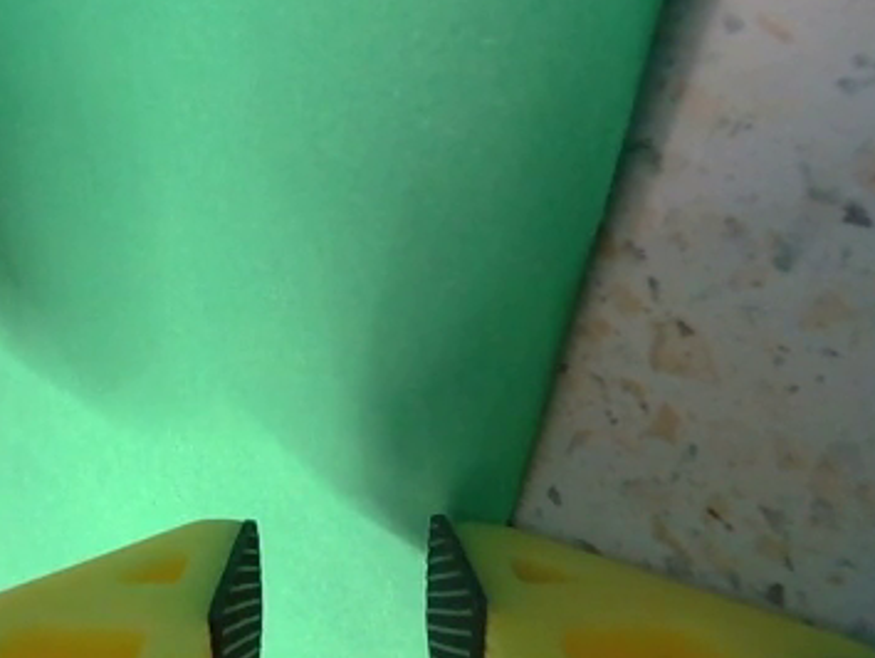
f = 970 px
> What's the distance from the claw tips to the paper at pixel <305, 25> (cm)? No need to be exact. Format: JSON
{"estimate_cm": 5}
